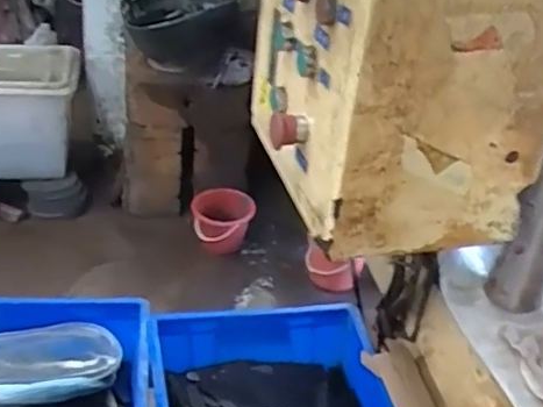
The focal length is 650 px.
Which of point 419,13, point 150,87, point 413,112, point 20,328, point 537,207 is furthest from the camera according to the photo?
point 150,87

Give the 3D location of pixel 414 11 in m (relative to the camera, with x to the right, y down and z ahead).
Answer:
(0.107, -0.144, 0.487)

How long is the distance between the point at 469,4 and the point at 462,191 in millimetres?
187

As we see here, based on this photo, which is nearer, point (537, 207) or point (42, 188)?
point (537, 207)

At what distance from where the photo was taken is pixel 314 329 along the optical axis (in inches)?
37.13

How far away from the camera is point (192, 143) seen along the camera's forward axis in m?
2.322

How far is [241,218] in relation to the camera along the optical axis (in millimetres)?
2236

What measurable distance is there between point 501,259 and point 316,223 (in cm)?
25.9

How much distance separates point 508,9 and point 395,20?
9.3 centimetres

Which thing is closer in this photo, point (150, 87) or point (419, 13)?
point (419, 13)

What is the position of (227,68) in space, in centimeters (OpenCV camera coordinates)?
(-16.0, -49.0, 234.7)

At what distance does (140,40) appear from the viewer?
2213mm

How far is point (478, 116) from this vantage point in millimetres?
566

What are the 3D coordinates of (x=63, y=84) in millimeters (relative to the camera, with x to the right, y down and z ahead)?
(-670, -384, 2087)

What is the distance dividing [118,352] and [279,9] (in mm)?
515

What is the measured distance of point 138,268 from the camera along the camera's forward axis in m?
2.178

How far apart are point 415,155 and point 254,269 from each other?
5.409 feet

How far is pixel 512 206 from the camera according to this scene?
24.91 inches

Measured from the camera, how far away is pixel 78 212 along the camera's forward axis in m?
2.326

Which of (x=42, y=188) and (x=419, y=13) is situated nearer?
(x=419, y=13)

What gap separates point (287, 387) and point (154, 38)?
4.975 ft

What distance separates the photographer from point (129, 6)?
90.65 inches

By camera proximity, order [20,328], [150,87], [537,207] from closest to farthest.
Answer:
[537,207] → [20,328] → [150,87]
